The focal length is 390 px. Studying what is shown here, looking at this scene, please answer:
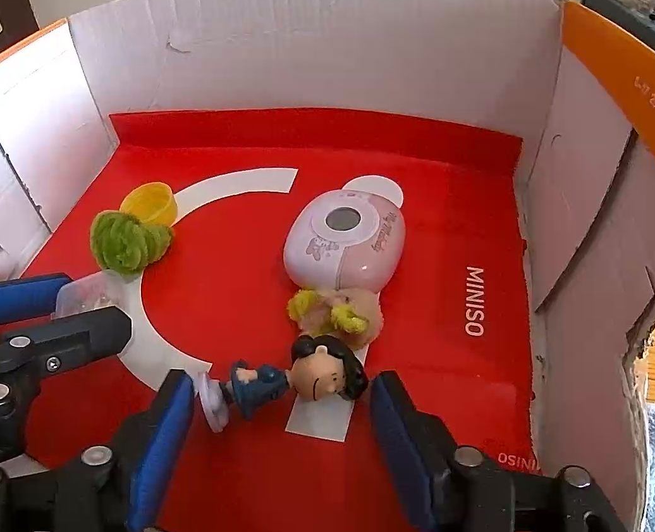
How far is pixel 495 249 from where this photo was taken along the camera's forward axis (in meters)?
0.169

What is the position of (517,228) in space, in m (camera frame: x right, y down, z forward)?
(0.094, -0.019, 0.176)

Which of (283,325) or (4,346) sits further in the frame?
(283,325)

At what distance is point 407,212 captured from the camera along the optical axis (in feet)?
0.610

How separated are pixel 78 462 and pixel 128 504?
1.6 centimetres

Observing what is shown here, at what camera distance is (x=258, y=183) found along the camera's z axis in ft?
0.679

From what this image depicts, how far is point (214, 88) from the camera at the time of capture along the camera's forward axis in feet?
0.663

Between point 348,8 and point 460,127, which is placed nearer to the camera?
point 348,8

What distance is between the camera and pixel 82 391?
128 millimetres

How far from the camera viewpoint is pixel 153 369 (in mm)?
137

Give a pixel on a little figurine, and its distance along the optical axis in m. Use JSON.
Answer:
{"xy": [302, 379], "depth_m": 0.118}

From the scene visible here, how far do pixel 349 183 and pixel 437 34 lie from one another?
0.297ft

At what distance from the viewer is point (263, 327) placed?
0.490 ft

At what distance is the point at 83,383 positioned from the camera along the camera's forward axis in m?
0.131

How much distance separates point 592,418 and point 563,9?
0.161m

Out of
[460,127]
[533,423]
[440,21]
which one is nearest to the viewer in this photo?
[533,423]

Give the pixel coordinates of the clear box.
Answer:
[90, 291]

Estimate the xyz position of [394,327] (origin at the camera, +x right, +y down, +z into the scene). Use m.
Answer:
(0.026, 0.023, 0.147)

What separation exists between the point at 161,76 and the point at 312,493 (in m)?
0.227
